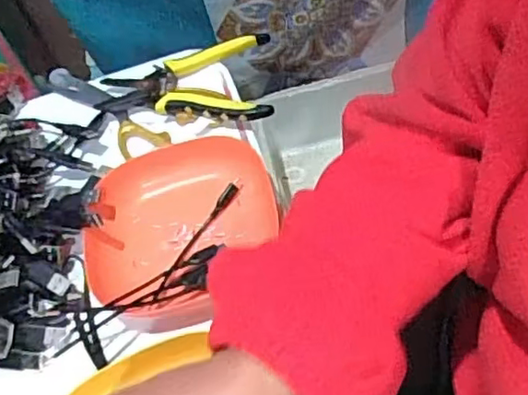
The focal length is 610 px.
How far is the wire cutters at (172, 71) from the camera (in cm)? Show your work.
Edges: (101, 111), (261, 103)
Real size ≈ 15.0 cm
Size in the image = √((261 − 101)² + (111 − 103)²) = 160 px
Distance = focal length × real size / size in the image = 610 × 15.0 / 160 = 57.2 cm
